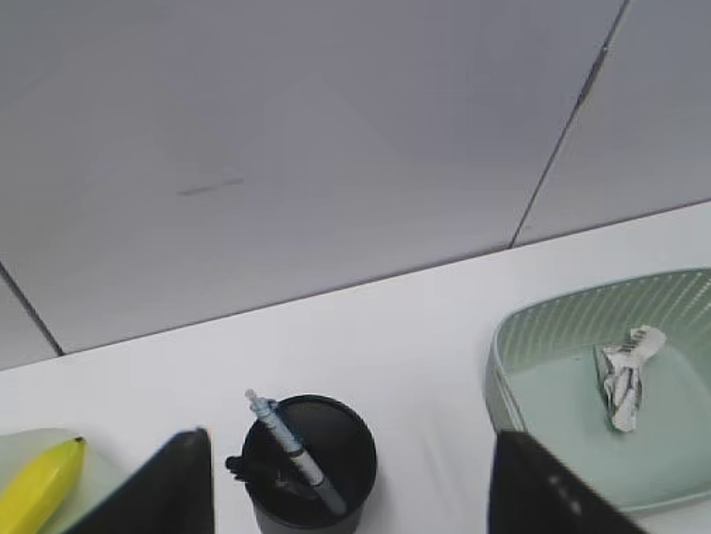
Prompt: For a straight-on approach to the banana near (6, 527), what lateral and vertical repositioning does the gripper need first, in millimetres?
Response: 211 left, then 220 down

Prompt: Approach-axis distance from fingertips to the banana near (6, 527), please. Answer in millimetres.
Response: 259

